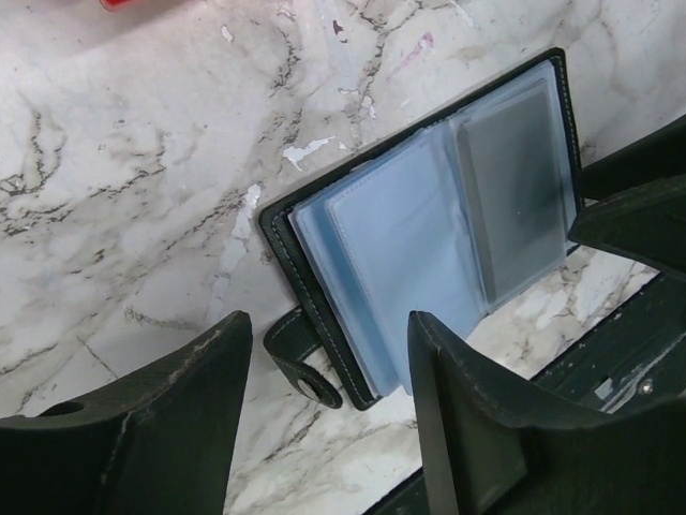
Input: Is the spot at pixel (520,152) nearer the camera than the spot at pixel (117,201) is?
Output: No.
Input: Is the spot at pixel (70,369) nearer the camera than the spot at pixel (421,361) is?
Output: No.
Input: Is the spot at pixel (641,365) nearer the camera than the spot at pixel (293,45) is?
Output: No.
